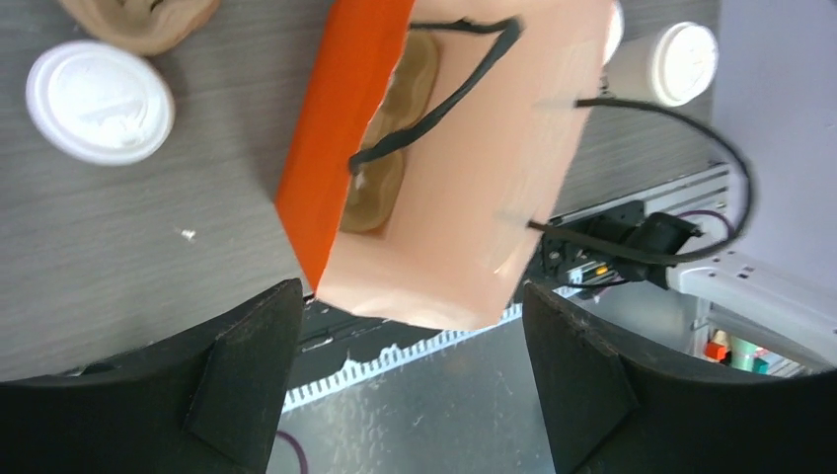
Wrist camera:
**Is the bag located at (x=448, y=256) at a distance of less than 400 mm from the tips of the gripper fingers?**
yes

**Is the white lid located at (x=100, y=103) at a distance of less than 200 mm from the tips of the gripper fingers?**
no

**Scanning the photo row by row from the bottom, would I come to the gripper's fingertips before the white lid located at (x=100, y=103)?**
yes

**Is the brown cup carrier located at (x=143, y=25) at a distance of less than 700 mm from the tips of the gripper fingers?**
yes

